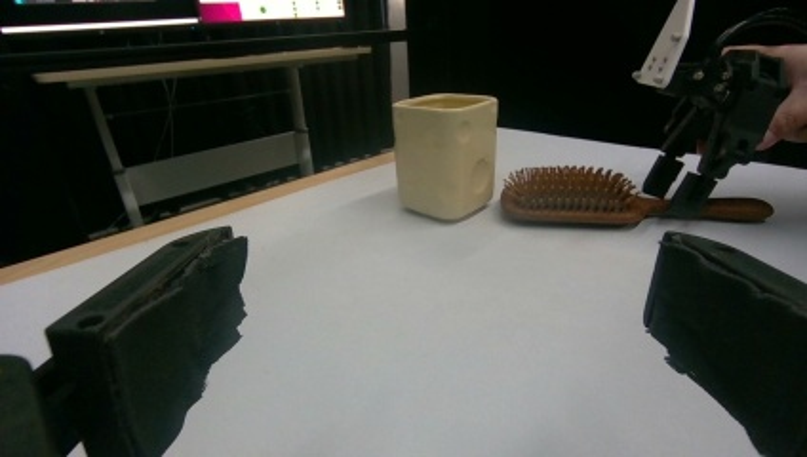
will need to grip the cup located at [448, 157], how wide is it About 10.0 cm, judging by the image.
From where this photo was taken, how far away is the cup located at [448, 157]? The camera is 37.2 cm from the cup located at [448, 157].
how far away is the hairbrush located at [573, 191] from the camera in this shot 37.8 cm.
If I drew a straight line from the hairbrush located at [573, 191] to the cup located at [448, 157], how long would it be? Estimated: 12.0 cm.
